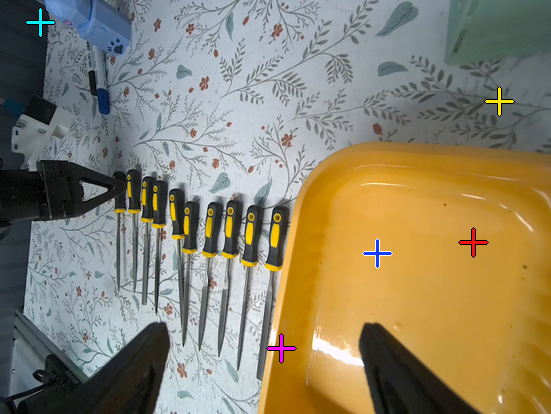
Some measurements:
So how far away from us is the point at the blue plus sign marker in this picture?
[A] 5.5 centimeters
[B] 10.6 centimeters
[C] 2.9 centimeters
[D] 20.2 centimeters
[D] 20.2 centimeters
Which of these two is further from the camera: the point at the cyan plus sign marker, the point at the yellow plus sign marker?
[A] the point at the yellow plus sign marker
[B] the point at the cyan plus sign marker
[B] the point at the cyan plus sign marker
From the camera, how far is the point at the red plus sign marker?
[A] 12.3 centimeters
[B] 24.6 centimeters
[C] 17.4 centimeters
[C] 17.4 centimeters
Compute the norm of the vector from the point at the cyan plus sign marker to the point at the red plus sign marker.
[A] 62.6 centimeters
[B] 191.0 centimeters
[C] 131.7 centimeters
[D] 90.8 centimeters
[D] 90.8 centimeters
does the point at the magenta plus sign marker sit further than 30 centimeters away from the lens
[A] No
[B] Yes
[A] No
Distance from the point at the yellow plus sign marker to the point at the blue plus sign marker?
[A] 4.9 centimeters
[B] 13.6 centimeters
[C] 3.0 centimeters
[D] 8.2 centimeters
[B] 13.6 centimeters
